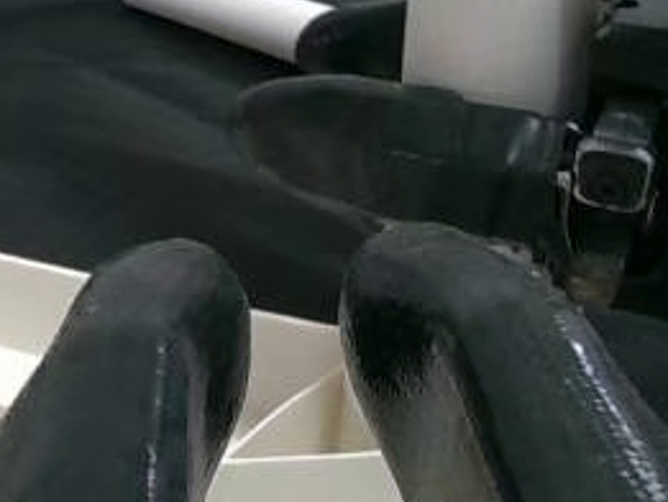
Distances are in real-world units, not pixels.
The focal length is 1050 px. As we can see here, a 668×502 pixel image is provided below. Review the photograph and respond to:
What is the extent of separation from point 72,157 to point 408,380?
29.7 cm

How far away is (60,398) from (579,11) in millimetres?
143

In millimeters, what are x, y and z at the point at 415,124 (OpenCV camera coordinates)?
(14, -22, 185)

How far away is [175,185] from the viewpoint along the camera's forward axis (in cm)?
34.0

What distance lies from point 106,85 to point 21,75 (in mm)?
37

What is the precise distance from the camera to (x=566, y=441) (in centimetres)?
6.5

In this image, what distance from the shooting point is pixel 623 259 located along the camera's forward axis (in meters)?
0.182

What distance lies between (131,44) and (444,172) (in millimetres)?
305

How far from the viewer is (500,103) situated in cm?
18.9

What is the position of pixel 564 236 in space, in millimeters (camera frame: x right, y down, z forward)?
(38, -3, 181)

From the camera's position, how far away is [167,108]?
1.310 ft

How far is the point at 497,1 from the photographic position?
0.602ft

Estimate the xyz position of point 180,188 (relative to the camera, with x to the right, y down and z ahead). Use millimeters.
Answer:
(-51, -21, 340)

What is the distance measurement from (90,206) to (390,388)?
0.828 ft

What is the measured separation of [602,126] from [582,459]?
0.124 m

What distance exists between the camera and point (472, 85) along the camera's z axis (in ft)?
0.624

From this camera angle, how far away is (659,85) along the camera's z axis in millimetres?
182

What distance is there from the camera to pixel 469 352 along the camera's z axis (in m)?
0.073
